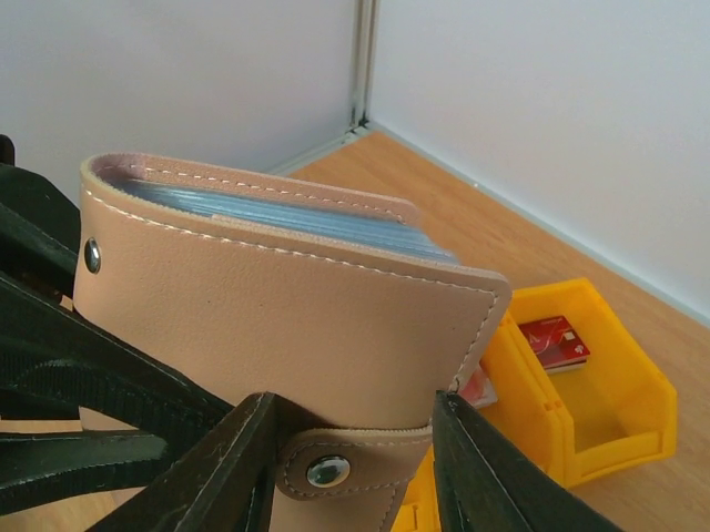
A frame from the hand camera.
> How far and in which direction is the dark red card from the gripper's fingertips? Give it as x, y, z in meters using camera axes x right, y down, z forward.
(0.222, 0.054, 0.377)
